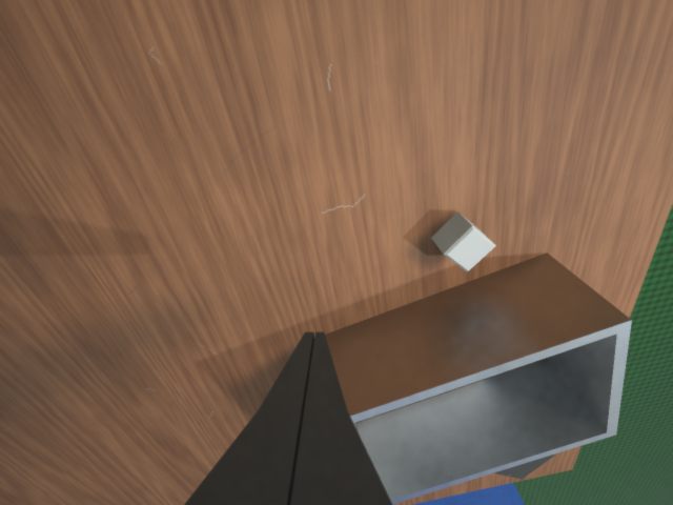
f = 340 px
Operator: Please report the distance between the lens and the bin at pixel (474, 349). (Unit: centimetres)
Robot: It's roughly 18.7 centimeters from the lens.
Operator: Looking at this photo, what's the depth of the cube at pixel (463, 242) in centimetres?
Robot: 18.6 centimeters, roughly.
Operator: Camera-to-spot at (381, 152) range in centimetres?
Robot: Approximately 17.7 centimeters.
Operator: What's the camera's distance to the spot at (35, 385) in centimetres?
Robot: 23.3 centimeters from the camera.
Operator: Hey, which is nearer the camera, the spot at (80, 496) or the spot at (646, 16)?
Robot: That would be the spot at (646, 16).
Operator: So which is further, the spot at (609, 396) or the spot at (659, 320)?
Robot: The more distant is the spot at (659, 320).
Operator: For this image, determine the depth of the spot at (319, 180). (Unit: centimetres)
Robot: The camera is 18.1 centimeters from the spot at (319, 180).
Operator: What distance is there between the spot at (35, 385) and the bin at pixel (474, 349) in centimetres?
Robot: Looks like 28.9 centimeters.
